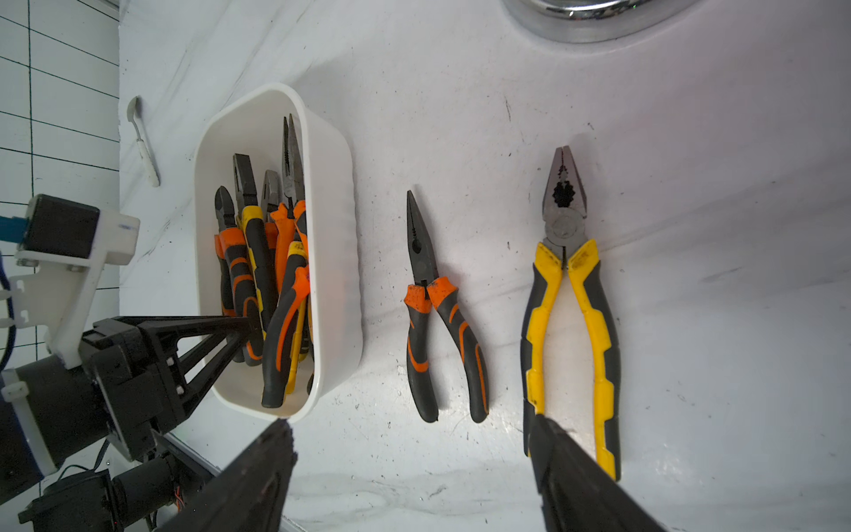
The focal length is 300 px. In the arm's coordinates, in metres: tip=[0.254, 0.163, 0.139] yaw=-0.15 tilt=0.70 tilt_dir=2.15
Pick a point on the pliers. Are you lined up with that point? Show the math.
Pliers: at (565, 248)
Where the gripper would land if it went straight down: (505, 351)
Error right in the image ≈ 0.039 m
Error up in the image ≈ 0.064 m
Image right, in the arm's axes = (cos(yaw), sin(yaw)) = (cos(-0.15), sin(-0.15)) = (0.989, -0.149)
Image up, in the arm's axes = (-sin(yaw), cos(yaw)) = (0.149, 0.989)
Move = error right × image right + error up × image up = 0.039 × (0.989, -0.149) + 0.064 × (0.149, 0.989) = (0.048, 0.057) m
New position = tip + move = (0.254, 0.163) + (0.048, 0.057) = (0.302, 0.220) m
Length of the move = √(0.048² + 0.057²) = 0.075 m
Lined up (within 0.02 m)? 0.075 ≥ 0.02, so no
